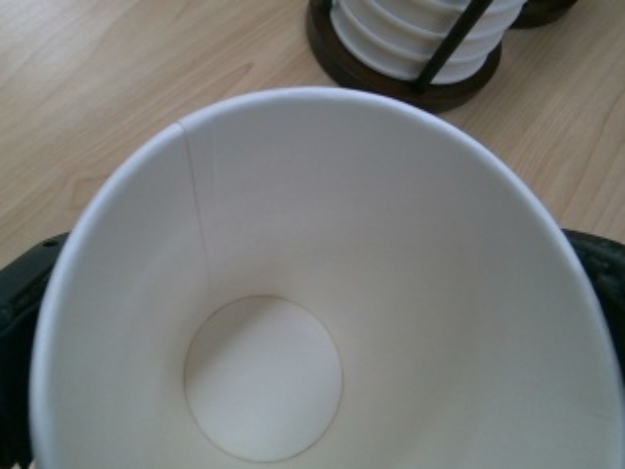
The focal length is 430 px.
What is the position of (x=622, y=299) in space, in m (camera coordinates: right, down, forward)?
(0.047, 0.010, 0.068)

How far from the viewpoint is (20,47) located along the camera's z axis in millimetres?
190

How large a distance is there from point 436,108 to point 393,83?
2.7cm

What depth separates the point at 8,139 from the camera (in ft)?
0.567

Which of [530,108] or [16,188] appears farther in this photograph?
[530,108]

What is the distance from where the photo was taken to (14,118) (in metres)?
0.177

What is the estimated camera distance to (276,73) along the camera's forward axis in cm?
21.5

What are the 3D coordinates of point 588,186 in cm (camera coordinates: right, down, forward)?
(14.1, -2.5, 23.0)

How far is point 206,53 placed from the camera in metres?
0.211

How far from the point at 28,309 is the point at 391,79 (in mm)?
193

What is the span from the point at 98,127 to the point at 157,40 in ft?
0.192

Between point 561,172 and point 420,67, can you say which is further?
point 561,172

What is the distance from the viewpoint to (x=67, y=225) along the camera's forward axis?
16.5cm

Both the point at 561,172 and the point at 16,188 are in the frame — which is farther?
the point at 561,172

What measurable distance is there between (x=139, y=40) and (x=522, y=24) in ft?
0.720

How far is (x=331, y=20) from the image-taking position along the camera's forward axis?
0.705 ft

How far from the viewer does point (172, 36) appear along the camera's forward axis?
211 millimetres
